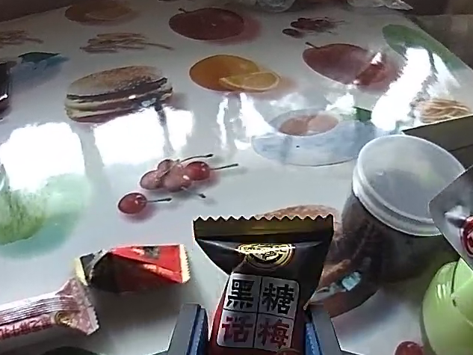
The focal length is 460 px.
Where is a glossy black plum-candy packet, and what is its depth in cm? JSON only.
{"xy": [261, 321], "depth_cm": 11.2}
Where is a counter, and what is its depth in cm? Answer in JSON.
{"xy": [28, 179], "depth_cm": 28.1}
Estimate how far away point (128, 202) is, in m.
0.274
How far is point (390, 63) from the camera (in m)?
0.416
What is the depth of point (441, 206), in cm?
17.5
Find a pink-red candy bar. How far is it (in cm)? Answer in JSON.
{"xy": [36, 329], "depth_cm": 19.7}
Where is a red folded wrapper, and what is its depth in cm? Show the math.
Pixel: (137, 267)
Edge pixels: (84, 273), (188, 264)
Size in pixels = sqrt((188 - 84)^2 + (273 - 264)^2) = 104 px
Physical size ≈ 5.4 cm
Distance = focal length * physical size / size in pixels = 460 * 5.4 / 104 = 23.9 cm
